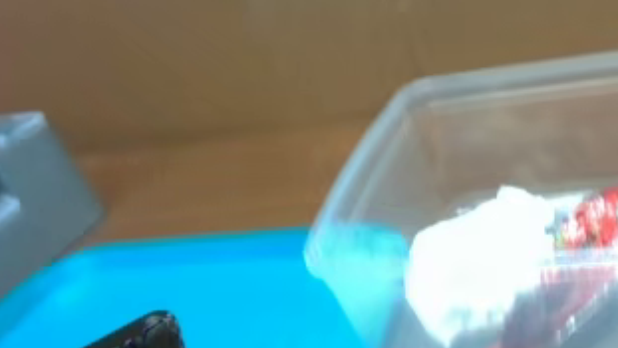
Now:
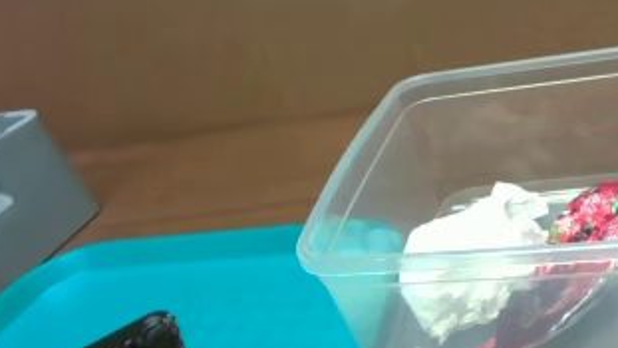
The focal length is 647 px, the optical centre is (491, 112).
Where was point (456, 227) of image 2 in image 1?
[459, 231]
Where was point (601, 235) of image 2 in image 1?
[606, 240]
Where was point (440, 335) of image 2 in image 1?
[445, 340]
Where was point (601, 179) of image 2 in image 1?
[606, 184]
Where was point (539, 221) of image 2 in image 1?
[544, 226]
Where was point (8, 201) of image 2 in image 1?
[15, 204]
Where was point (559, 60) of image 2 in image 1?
[564, 66]
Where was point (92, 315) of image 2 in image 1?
[98, 317]
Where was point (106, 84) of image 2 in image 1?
[112, 87]
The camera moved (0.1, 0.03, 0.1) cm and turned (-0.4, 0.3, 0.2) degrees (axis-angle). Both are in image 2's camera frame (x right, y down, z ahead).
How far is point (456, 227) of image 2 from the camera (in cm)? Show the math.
Match in image 1: (459, 231)
Lens distortion: small
Without the rotation = (459, 231) rotated by (0.4, -0.3, -0.2) degrees = (456, 226)
Disparity in y = 226 - 227 = -1 px, too small to triangulate
Depth by eye: about 37.2 cm
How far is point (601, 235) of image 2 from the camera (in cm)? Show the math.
Match in image 1: (606, 240)
Lens distortion: small
Without the rotation = (606, 240) rotated by (0.4, -0.3, -0.2) degrees = (603, 235)
Disparity in x = 603 - 601 = 2 px, too small to triangulate
Depth by eye: about 36.0 cm
